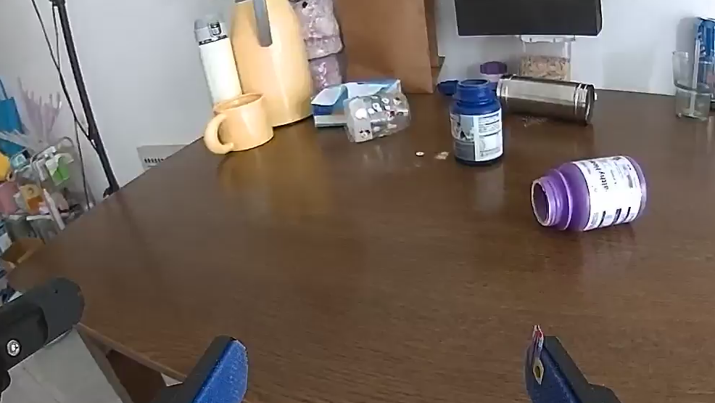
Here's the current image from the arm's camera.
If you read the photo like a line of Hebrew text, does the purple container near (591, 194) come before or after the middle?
Before
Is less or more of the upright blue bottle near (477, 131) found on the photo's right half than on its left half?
More
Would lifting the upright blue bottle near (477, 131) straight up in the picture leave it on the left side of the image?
No
